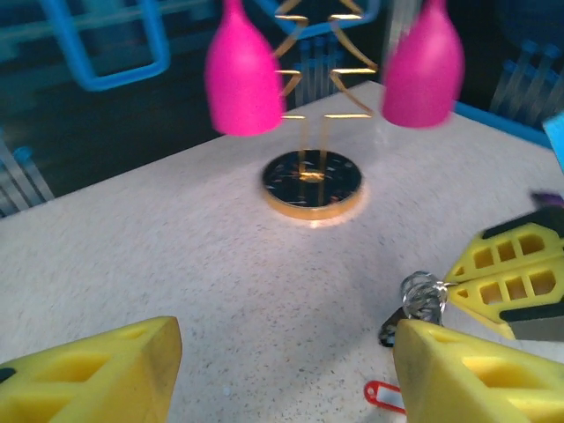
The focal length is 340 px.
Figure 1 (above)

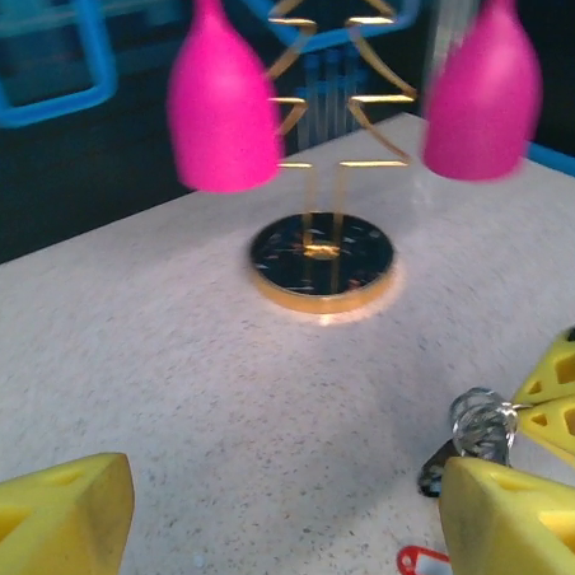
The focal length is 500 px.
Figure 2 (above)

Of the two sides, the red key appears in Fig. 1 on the right.
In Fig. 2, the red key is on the right.
